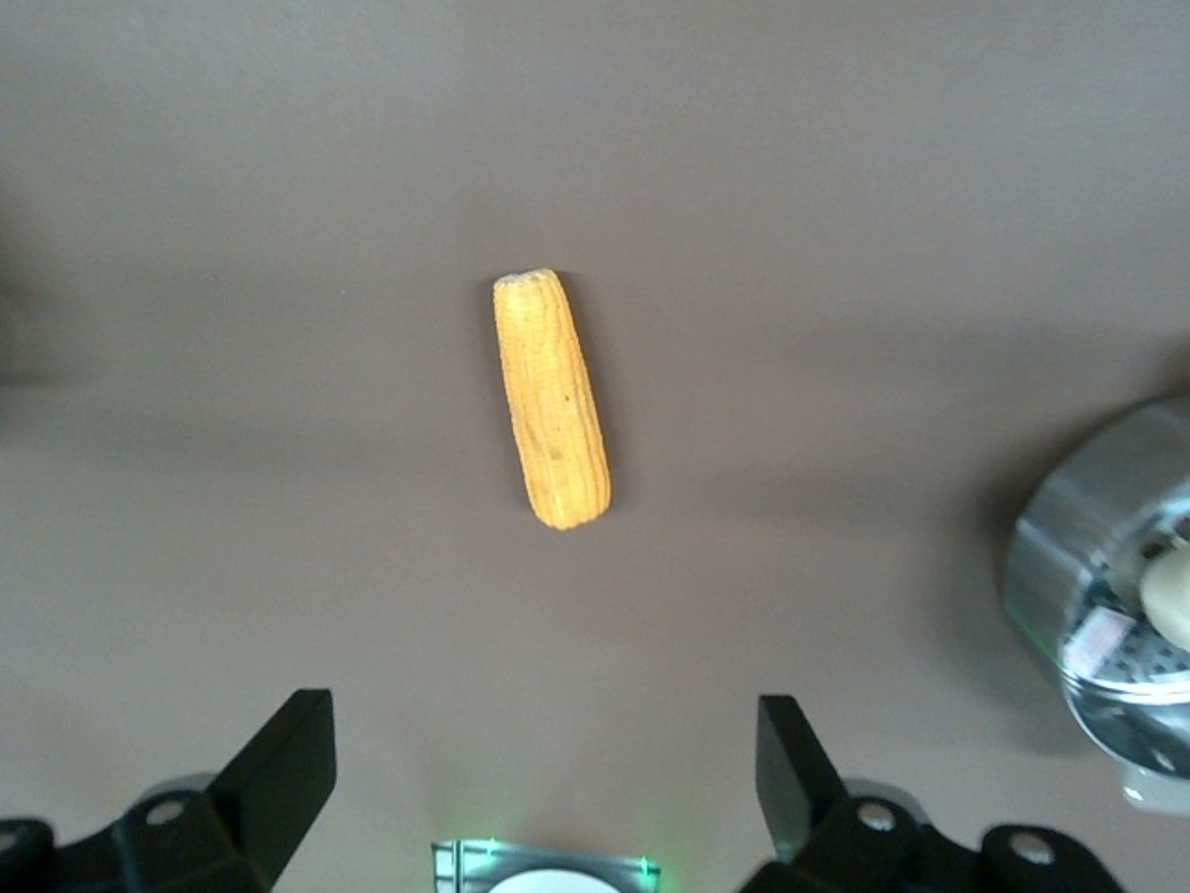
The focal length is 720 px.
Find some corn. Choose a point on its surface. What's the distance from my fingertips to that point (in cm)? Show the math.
Where the fingertips would meet: at (552, 711), depth: about 16.4 cm
Corn: at (547, 386), depth: about 40.2 cm
Ahead = object depth - fingertip depth = 40.2 - 16.4 = 23.8 cm
Right of the fingertips: about -1.8 cm
Down from the fingertips: about -9.5 cm
Distance = sqrt(ahead^2 + right^2 + down^2) = sqrt(23.8^2 + (-1.8)^2 + (-9.5)^2) = 25.7 cm
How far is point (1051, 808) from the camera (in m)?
0.555
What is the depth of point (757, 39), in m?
0.370
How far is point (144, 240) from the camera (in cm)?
42.9
